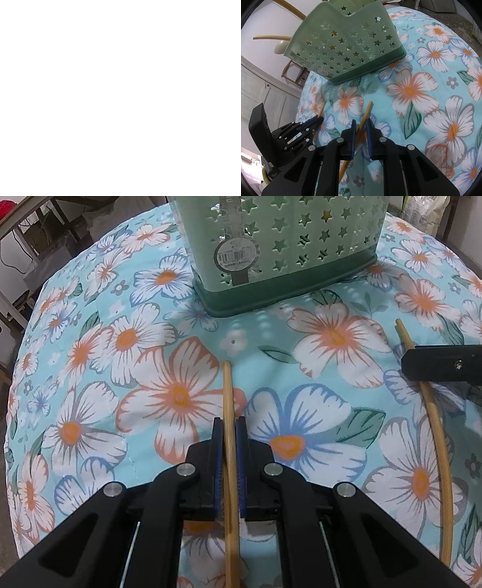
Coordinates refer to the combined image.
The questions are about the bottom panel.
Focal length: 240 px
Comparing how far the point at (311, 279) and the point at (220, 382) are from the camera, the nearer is the point at (220, 382).
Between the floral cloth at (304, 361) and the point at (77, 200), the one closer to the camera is the floral cloth at (304, 361).
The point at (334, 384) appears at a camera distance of 12.4 cm.
